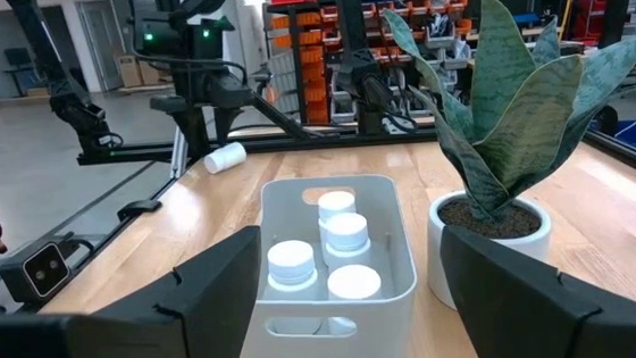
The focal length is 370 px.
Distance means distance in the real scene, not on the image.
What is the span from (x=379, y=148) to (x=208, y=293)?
0.67 m

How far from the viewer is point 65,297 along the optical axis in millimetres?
372

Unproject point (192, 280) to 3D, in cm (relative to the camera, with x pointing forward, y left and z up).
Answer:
(7.0, 2.4, -1.9)

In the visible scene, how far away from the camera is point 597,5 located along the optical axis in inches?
130.62

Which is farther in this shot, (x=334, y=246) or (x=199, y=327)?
(x=334, y=246)

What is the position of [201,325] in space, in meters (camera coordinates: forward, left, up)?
(0.065, 0.021, -0.026)

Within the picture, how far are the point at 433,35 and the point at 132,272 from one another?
205.2 cm

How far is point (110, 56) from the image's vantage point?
4565 millimetres

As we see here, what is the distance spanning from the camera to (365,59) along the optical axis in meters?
0.68

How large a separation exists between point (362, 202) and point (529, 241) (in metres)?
0.17

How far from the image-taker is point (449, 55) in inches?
83.44

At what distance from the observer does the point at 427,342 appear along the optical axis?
0.28 meters

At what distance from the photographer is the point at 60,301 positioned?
14.46 inches

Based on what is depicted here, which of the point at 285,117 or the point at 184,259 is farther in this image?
the point at 285,117

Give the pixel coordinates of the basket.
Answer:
(335, 300)

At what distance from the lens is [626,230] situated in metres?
0.39

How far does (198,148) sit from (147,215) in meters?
0.24

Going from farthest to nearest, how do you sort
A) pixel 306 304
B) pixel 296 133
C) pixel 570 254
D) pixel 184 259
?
pixel 296 133 > pixel 184 259 > pixel 570 254 > pixel 306 304
